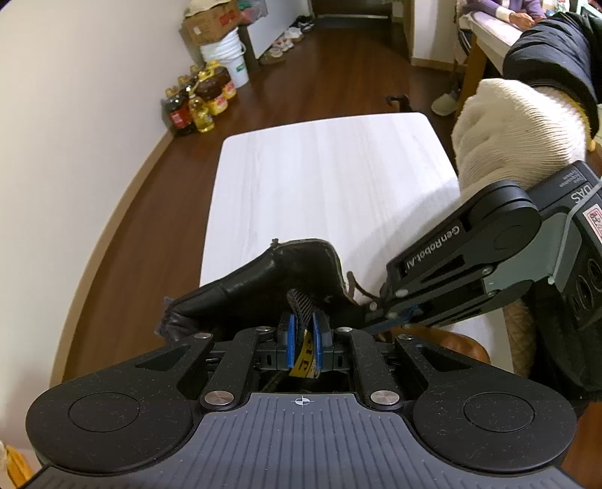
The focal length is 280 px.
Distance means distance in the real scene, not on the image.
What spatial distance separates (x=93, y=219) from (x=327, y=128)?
140.7cm

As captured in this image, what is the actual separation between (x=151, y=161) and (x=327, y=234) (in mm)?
1674

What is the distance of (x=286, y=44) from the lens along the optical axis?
2110 mm

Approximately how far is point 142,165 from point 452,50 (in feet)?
7.931

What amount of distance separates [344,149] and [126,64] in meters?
1.565

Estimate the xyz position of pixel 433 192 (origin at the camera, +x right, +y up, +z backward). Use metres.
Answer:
(0.166, 0.070, -0.325)

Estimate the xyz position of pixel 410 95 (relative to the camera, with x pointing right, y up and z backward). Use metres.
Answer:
(0.703, 0.993, -1.535)

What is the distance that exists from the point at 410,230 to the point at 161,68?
1.866 metres

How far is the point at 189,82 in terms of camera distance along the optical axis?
1472 mm

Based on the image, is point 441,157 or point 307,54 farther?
point 307,54

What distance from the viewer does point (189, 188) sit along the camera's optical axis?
4.620 ft

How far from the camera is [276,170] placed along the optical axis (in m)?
0.388

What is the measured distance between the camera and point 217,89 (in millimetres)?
1553

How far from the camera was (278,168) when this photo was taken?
389 mm

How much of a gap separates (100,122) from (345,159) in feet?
4.693

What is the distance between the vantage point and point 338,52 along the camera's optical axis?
200.5 centimetres

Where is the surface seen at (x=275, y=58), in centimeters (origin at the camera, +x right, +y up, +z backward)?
(-22.4, 161.0, -198.0)

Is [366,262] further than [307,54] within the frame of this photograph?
No

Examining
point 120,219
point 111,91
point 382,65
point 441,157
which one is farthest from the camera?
point 382,65

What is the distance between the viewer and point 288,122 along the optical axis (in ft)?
5.032

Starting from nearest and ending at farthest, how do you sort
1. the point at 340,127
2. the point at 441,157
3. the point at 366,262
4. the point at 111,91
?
the point at 366,262 → the point at 441,157 → the point at 340,127 → the point at 111,91

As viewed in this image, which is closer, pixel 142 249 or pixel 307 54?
pixel 142 249

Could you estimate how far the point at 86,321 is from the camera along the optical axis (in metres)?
1.108
